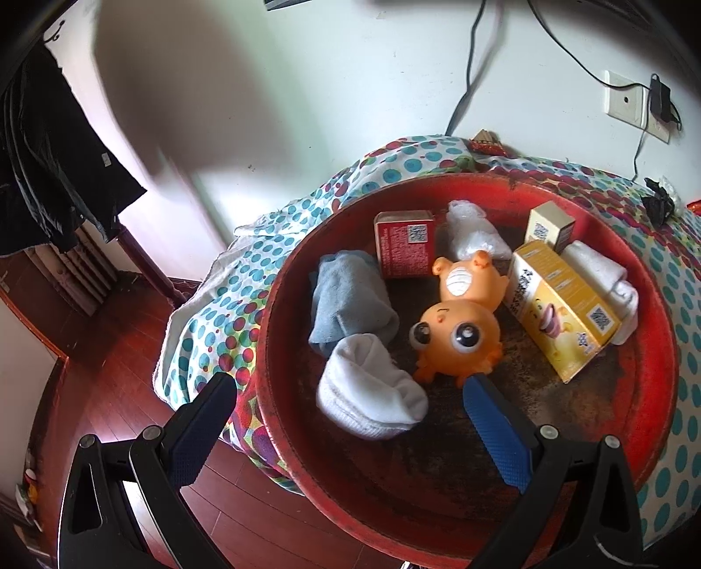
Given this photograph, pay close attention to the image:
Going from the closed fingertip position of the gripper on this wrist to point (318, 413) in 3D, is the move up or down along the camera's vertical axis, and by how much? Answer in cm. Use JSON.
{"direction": "down", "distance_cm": 4.1}

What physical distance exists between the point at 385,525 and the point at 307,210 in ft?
1.66

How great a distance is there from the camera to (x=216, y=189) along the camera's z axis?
656mm

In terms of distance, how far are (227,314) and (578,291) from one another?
1.406ft

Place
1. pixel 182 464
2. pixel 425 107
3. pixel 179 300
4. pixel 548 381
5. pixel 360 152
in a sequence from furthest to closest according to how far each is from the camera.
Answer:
pixel 179 300, pixel 360 152, pixel 425 107, pixel 548 381, pixel 182 464

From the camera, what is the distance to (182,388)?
0.35 m

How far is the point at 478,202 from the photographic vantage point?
0.852 feet

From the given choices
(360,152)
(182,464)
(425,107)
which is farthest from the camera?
(360,152)

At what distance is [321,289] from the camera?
0.610 feet

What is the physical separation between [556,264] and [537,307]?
0.03 m

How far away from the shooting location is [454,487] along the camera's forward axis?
0.381 ft

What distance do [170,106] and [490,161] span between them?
74.7cm

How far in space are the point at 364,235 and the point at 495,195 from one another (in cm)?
15.3

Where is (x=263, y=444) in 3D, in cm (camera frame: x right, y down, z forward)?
(-5.9, 10.1, 15.8)

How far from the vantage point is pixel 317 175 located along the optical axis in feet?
1.75

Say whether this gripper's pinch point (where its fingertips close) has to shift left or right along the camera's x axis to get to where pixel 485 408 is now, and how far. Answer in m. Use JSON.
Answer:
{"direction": "right", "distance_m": 0.050}

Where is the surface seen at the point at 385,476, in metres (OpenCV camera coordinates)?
(0.021, 0.104, 0.130)

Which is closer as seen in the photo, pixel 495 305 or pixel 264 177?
pixel 495 305

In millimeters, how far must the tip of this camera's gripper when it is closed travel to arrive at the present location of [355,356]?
7

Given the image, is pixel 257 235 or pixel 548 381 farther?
pixel 257 235

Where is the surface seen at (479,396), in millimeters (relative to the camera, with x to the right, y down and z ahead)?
(49, 38, 89)

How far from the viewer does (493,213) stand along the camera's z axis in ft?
0.83

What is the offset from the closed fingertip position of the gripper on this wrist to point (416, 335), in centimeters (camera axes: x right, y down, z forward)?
(3.9, -1.3, 2.2)

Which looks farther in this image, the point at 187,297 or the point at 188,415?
the point at 187,297

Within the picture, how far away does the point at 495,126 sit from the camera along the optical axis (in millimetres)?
331

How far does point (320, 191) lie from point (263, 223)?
19.5cm

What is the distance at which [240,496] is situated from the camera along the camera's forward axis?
0.62 meters
